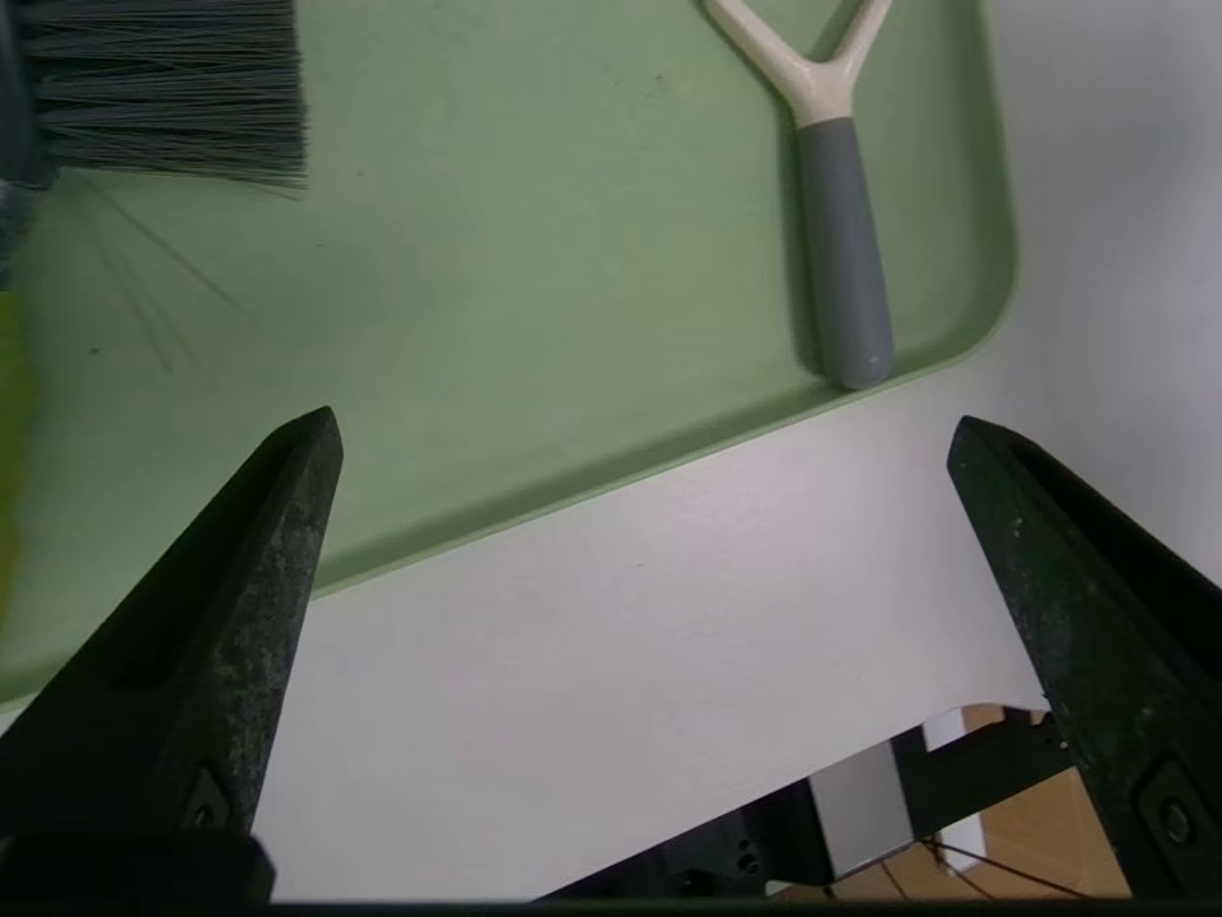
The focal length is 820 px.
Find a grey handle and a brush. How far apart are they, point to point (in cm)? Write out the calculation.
Grey handle: at (843, 250), depth ≈ 26.2 cm
Brush: at (119, 84), depth ≈ 18.8 cm
Offset in the image plane ≈ 19.2 cm
Depth offset = 26.2 - 18.8 = 7.4 cm
Total distance = √(offset in the image plane² + depth offset²) = √(19.2² + 7.4²) = 20.6 cm
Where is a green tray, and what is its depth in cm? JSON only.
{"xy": [514, 288], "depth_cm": 25.5}
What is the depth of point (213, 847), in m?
0.063
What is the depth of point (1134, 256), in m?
0.313
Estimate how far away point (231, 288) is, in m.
0.234
